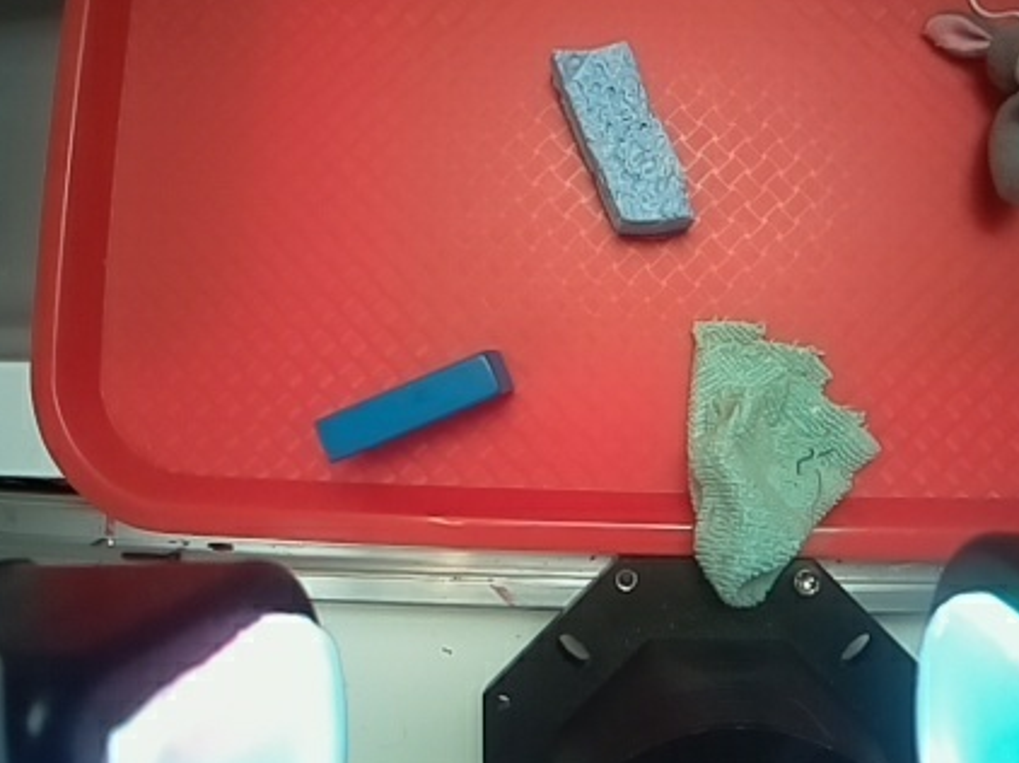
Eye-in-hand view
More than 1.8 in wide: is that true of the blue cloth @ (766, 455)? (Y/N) Y
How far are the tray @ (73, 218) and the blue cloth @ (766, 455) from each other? 26.2 cm
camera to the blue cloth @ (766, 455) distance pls 26.8 cm
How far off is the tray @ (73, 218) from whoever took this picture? 28.2 cm
